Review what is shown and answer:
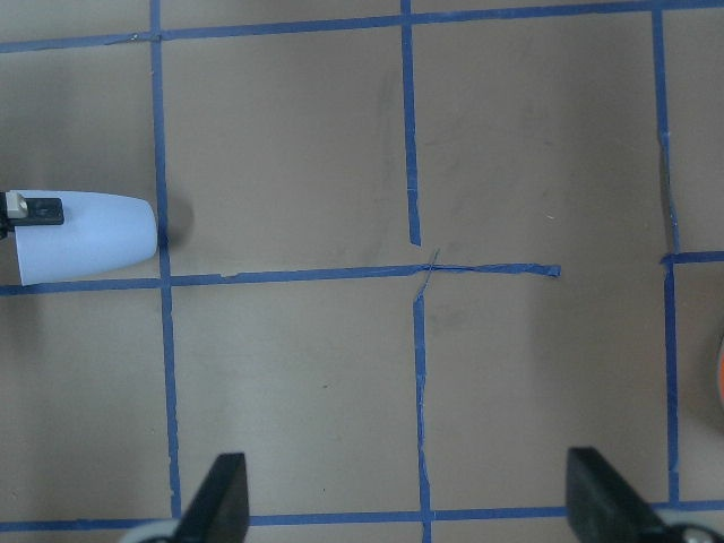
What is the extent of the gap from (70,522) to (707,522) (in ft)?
2.06

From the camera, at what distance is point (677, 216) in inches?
19.51

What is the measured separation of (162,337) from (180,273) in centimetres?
6.6

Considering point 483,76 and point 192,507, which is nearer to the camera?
point 192,507

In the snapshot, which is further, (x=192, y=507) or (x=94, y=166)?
(x=94, y=166)

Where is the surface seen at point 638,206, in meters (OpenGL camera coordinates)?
(0.260, 0.063, -0.496)

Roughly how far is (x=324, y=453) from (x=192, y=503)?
0.41m

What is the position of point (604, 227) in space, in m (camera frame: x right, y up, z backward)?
(0.229, 0.043, -0.498)

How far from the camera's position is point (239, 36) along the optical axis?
50.3 cm

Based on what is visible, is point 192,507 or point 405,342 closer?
point 192,507

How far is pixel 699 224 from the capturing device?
1.624 ft

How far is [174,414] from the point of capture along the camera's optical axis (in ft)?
1.70

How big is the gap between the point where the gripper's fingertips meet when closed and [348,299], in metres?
0.35

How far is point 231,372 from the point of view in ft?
1.69

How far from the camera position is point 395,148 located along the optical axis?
0.50 m

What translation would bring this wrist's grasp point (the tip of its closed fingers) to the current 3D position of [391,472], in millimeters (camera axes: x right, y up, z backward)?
(16, -136, -352)

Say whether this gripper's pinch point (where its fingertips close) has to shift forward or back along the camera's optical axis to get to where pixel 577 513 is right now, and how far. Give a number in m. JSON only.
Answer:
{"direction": "back", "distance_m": 0.022}

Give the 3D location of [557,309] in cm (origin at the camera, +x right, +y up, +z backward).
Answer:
(18.5, -3.5, -50.2)

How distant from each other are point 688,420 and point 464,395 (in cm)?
21.5

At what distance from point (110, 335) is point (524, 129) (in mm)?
447

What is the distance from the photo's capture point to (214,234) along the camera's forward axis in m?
0.51

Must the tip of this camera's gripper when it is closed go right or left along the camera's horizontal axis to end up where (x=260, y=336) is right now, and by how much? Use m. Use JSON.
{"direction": "left", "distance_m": 0.112}

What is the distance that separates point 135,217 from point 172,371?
0.16 meters

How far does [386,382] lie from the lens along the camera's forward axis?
510 millimetres

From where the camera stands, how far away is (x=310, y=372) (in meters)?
0.51
